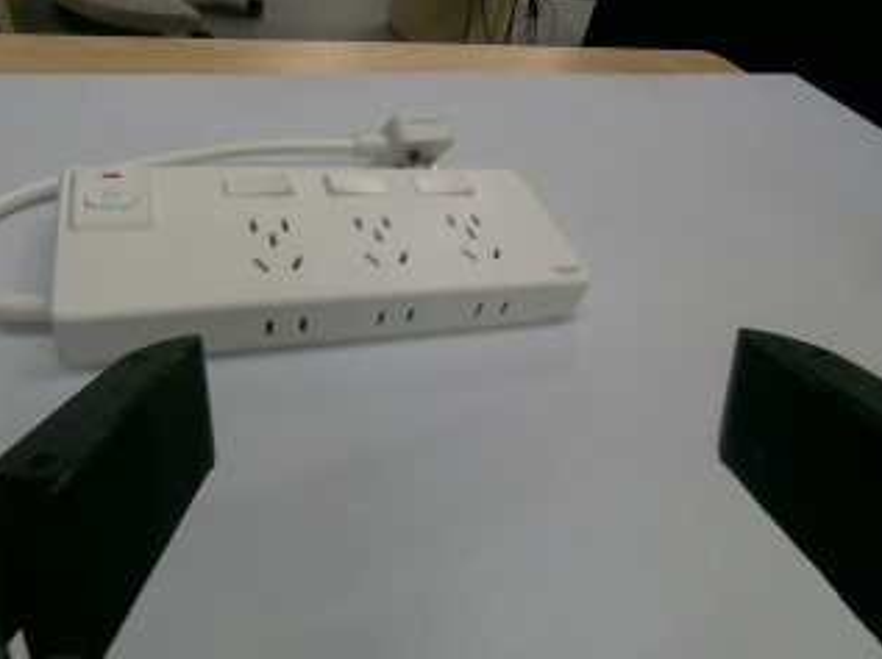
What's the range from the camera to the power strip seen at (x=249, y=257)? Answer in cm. Approximately 23.1 cm.
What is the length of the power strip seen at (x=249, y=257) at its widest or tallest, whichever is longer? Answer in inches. Roughly 8.3 in at its longest.
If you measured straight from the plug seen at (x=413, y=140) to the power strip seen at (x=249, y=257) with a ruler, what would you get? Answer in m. About 0.120 m apart.
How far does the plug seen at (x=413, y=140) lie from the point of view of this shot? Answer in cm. Somewhere near 30.6 cm.
